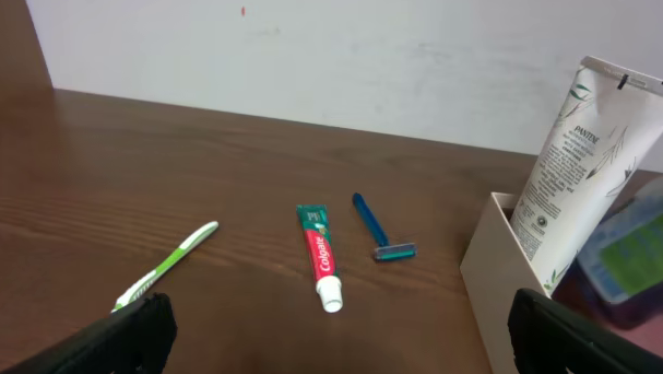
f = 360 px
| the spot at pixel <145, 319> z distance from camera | 8cm |
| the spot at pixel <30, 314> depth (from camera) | 27cm |
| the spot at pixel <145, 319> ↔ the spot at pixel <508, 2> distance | 58cm |
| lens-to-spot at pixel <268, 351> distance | 26cm |
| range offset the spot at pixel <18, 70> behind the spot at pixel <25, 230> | 24cm |
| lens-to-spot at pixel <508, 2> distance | 49cm |
